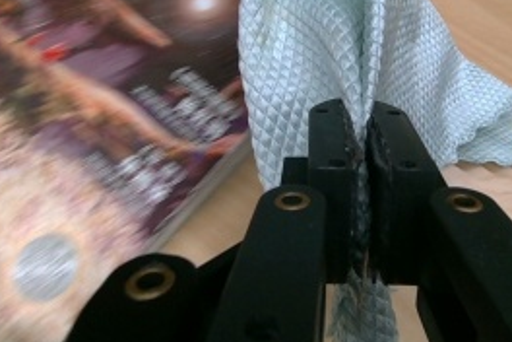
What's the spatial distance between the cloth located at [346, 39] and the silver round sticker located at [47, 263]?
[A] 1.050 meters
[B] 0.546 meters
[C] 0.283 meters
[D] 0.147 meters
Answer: [D]
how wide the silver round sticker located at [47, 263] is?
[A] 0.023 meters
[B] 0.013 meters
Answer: [A]
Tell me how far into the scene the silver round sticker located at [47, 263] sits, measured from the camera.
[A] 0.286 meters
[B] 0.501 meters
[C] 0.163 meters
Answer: [C]
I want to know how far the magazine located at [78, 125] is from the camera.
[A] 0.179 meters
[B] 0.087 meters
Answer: [A]
